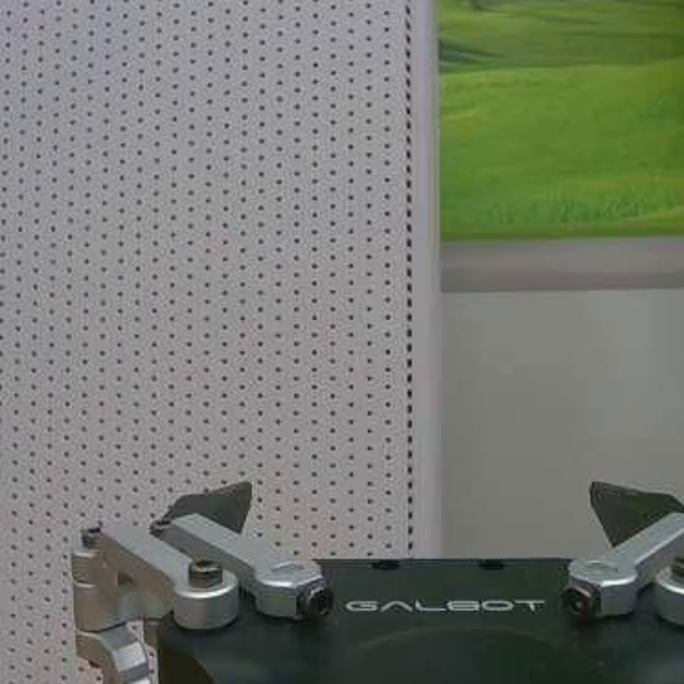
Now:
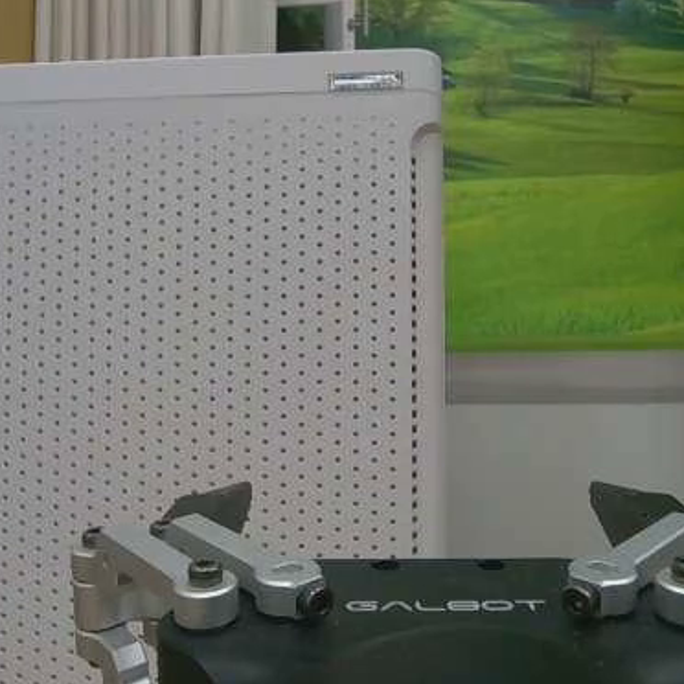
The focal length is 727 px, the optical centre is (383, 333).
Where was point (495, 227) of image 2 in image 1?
[490, 117]
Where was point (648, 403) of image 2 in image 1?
[643, 289]
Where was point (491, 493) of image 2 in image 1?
[488, 381]
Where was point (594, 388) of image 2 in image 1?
[590, 275]
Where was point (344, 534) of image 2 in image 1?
[340, 331]
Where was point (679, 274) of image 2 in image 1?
[673, 161]
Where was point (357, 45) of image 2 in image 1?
out of view
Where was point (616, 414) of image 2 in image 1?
[612, 300]
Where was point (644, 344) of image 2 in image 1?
[638, 231]
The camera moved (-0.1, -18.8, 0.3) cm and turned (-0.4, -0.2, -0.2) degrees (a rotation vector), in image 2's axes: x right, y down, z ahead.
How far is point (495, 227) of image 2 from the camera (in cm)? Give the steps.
Same point in image 1: (490, 117)
Lens distortion: small
With the camera's turn undone = (490, 117) rotated by (0.4, 0.2, 0.2) degrees = (494, 112)
Shift in y = 112 - 227 = -115 px
Pixels from centre = 112 - 333 = -221 px
Depth = (focal length * move down - pixels from centre * move ahead) / shift = (727 * (-18.8) - (-221) * 0.3) / (-115) = (-13667.6 - (-66.3)) / (-115) = -13601.3 / (-115) = 118.3 cm
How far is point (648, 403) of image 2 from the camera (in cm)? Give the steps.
Same point in image 1: (643, 289)
Lens distortion: small
With the camera's turn undone = (643, 289) rotated by (0.4, 0.2, 0.2) degrees = (646, 285)
Shift in y = 285 - 403 = -118 px
Pixels from centre = 285 - 333 = -48 px
Depth = (focal length * move down - pixels from centre * move ahead) / shift = (727 * (-18.8) - (-48) * 0.3) / (-118) = (-13667.6 - (-14.4)) / (-118) = -13653.2 / (-118) = 115.7 cm
